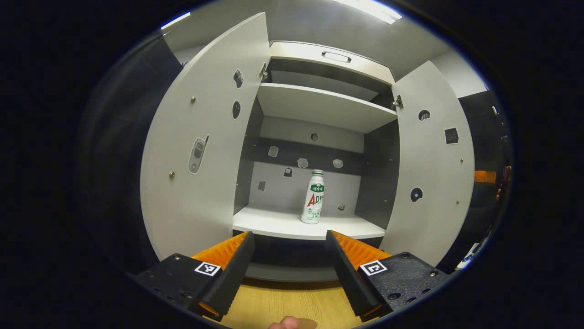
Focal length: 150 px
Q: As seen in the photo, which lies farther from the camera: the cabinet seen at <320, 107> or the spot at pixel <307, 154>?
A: The spot at pixel <307, 154>, I'd say.
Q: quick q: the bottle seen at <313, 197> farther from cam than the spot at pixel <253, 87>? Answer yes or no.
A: Yes.
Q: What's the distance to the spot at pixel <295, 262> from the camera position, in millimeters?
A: The spot at pixel <295, 262> sits about 435 millimeters away.
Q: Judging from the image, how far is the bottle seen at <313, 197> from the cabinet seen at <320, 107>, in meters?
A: Just about 0.339 meters.
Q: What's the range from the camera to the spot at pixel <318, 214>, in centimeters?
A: 45.5 centimeters, roughly.
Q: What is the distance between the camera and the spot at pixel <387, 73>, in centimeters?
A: Around 35.9 centimeters.
